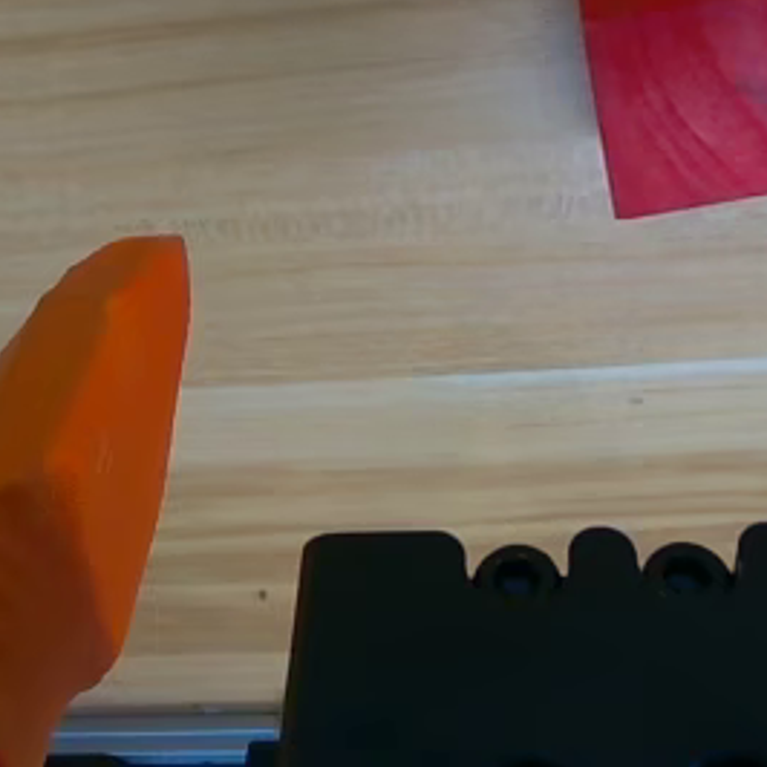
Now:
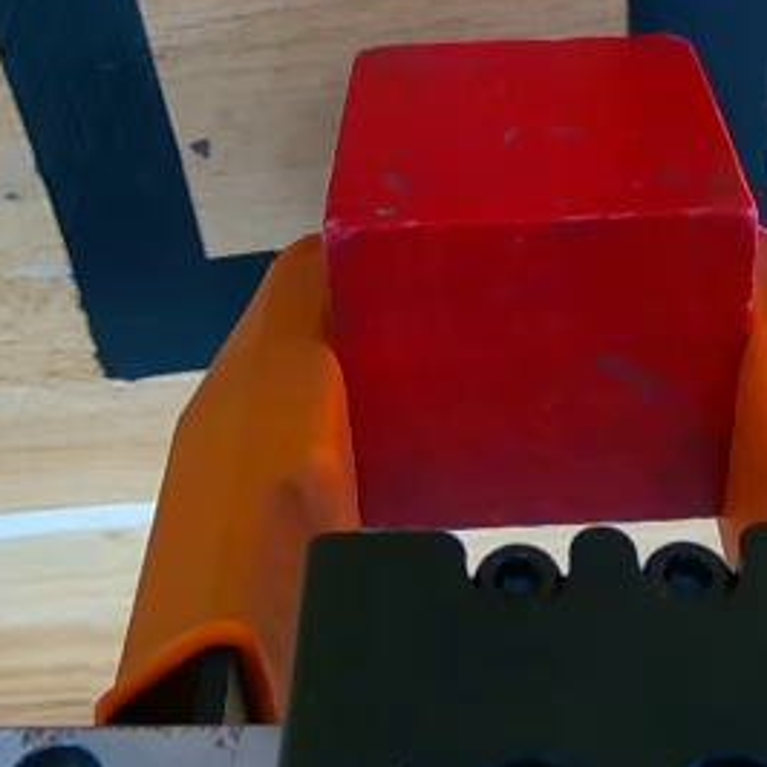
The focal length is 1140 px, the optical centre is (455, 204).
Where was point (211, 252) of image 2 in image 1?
out of view
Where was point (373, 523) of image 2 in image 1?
out of view
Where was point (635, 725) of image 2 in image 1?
on the gripper
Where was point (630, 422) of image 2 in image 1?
out of view
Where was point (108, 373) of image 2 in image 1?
out of view
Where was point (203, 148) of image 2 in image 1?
out of view
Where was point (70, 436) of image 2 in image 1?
out of view
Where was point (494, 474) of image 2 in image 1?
out of view
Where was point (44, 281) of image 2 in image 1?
out of view
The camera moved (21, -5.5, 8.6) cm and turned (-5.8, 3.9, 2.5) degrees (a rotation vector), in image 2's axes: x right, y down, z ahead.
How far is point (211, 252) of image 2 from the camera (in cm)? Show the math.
Same point in image 1: out of view, so can't triangulate
Depth by eye ≈ 16.4 cm
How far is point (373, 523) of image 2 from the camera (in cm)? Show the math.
Same point in image 1: out of view, so can't triangulate
Depth by eye ≈ 12.5 cm
